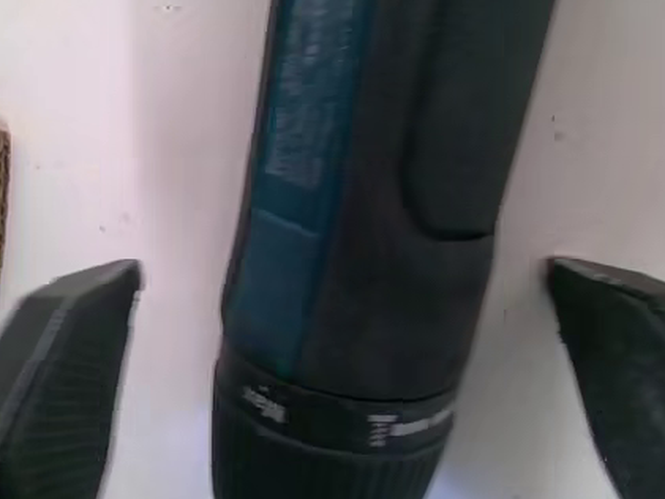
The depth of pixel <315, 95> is 3in.
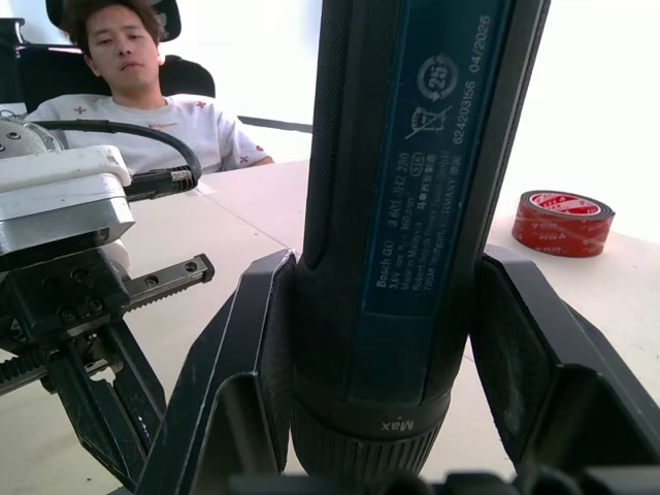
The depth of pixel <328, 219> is 3in.
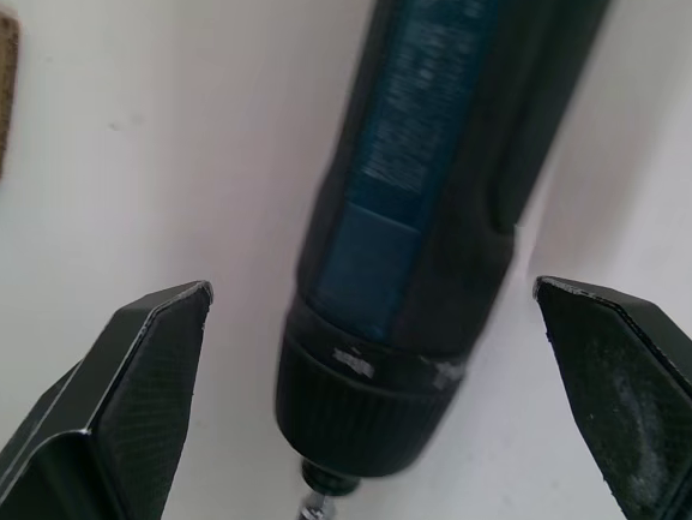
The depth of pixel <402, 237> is 3in.
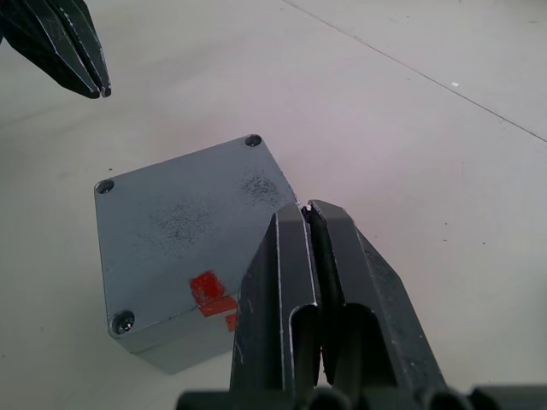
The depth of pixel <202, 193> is 5in.
